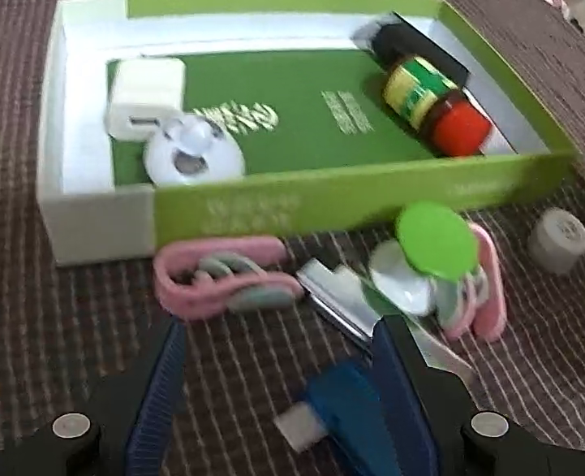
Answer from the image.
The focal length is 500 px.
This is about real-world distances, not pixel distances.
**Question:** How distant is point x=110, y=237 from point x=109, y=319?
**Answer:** The distance of point x=109, y=319 from point x=110, y=237 is about 2.8cm.

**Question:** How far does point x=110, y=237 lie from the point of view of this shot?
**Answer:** The distance from the camera to point x=110, y=237 is 16.2cm.

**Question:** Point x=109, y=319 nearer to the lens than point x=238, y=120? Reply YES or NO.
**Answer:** YES.

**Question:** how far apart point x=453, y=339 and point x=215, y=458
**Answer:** The estimated distance from point x=215, y=458 to point x=453, y=339 is 9.8cm.

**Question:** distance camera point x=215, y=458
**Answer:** The z-distance from the camera to point x=215, y=458 is 14.2cm.

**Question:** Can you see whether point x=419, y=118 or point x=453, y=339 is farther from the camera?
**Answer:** Of the two, point x=419, y=118 and point x=453, y=339, the farther is point x=419, y=118.

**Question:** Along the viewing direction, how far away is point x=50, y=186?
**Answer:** As far as I can tell, point x=50, y=186 is 15.7cm from the camera.

